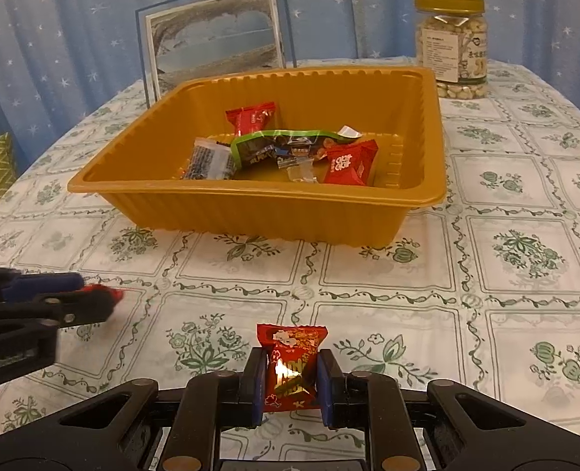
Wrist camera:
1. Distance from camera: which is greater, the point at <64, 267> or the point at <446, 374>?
The point at <64, 267>
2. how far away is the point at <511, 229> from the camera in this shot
About 234 mm
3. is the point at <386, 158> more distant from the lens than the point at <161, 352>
Yes
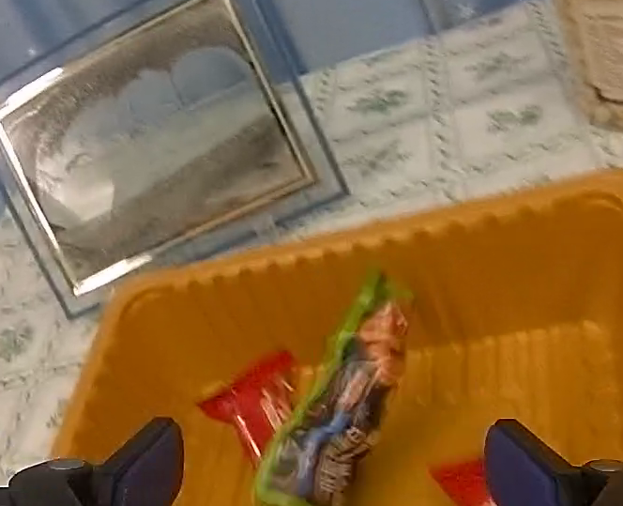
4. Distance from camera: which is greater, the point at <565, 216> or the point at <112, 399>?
The point at <112, 399>
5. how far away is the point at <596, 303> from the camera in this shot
About 294 mm
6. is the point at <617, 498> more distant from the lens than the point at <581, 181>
No
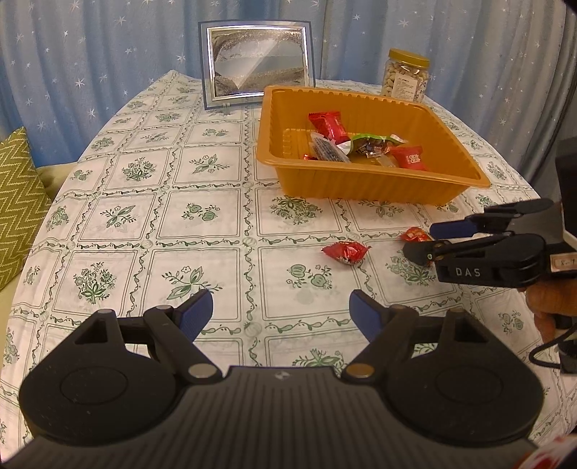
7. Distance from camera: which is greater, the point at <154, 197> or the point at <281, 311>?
The point at <154, 197>
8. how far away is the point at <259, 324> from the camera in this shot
About 193 mm
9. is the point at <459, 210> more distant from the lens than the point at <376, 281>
Yes
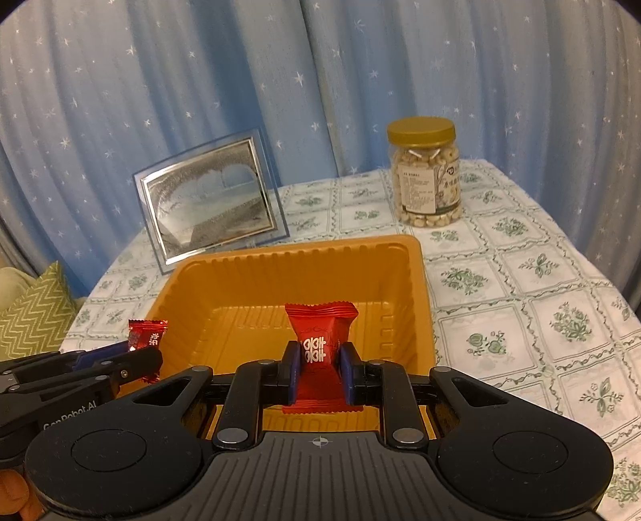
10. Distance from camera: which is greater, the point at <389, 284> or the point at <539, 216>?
The point at <539, 216>
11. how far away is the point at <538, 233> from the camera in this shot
About 323 mm
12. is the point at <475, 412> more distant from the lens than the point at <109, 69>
No
